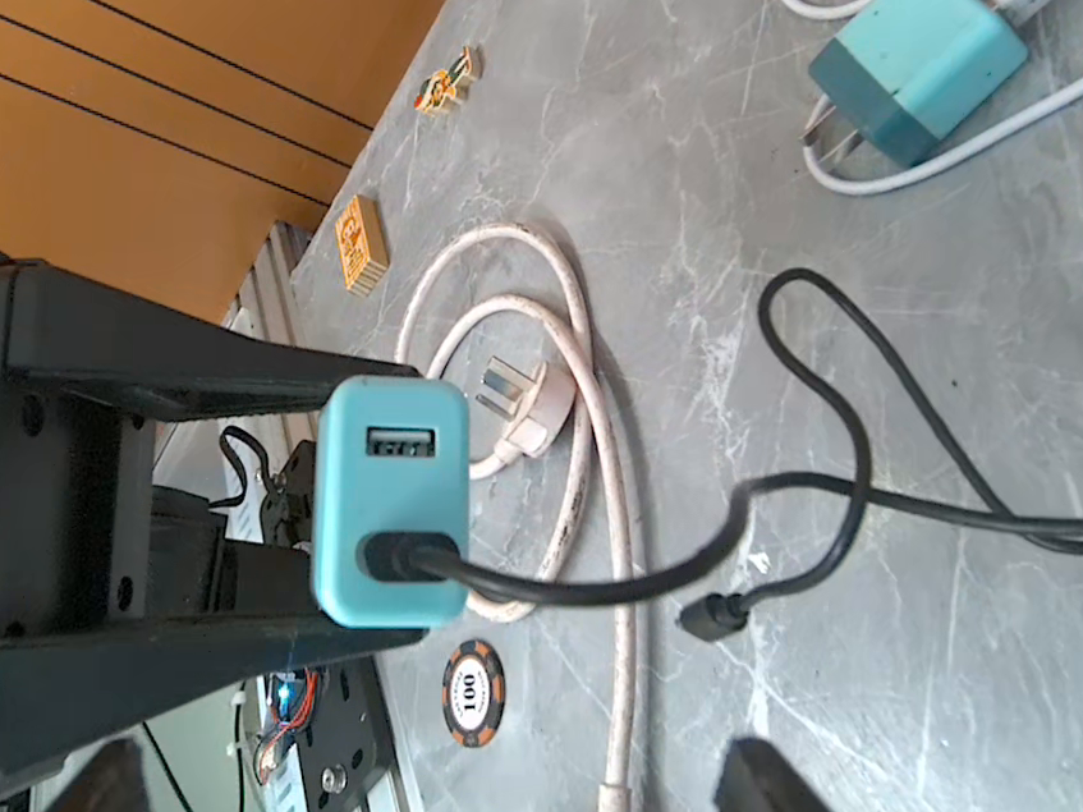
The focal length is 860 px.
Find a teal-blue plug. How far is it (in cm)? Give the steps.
Position in the image: (925, 55)
Opposite edges: (864, 9), (969, 114)
Size in pixels = sqrt((969 - 864)^2 + (114 - 9)^2) = 148 px
Real size: about 4.3 cm
Distance = focal length * real size / size in pixels = 860 * 4.3 / 148 = 25.0 cm
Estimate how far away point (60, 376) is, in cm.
16.4
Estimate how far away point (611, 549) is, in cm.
33.2
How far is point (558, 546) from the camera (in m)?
0.344
